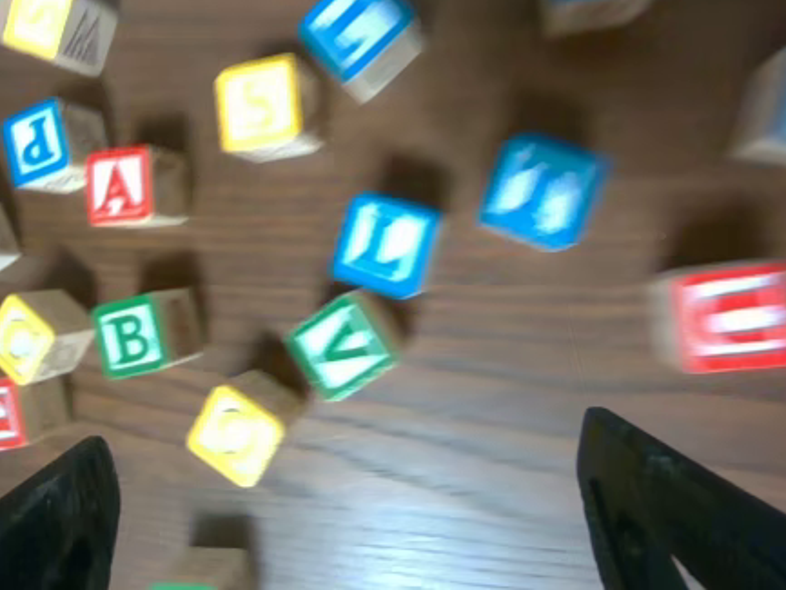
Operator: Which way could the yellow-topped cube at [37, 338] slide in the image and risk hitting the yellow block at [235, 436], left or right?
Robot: Right.
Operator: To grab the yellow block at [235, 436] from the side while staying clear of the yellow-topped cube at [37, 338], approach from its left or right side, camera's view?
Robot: Right.
